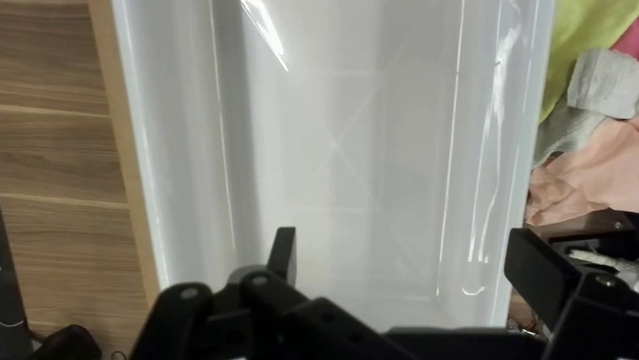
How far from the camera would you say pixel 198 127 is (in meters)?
0.33

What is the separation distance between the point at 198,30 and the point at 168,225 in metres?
0.16

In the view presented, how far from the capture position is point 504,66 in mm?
263

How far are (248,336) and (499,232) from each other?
0.707 ft

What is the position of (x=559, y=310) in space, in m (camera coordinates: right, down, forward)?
(0.077, 0.042, 0.124)

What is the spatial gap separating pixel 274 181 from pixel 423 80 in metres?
0.17

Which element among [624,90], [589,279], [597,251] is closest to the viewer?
[589,279]

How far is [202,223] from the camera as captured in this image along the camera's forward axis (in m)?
0.35

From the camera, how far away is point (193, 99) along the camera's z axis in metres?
0.33

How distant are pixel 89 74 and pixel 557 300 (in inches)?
28.50

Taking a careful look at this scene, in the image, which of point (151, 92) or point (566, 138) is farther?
point (566, 138)

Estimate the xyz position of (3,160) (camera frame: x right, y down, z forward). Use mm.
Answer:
(-570, -36, 725)

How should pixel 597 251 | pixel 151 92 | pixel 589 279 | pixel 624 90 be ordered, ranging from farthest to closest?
pixel 597 251 > pixel 624 90 > pixel 151 92 > pixel 589 279

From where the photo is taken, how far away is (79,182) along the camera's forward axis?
0.72 m

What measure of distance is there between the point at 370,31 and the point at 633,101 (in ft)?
1.18

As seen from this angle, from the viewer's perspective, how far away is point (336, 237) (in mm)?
392

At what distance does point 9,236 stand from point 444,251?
0.83 meters

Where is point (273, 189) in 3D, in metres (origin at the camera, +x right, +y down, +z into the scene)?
(-0.045, 0.009, 0.385)

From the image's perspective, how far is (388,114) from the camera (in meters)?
0.35

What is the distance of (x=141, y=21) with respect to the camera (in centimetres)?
27.0

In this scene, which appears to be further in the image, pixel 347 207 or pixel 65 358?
pixel 65 358

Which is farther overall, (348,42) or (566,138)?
(566,138)

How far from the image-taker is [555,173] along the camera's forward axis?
53.1cm
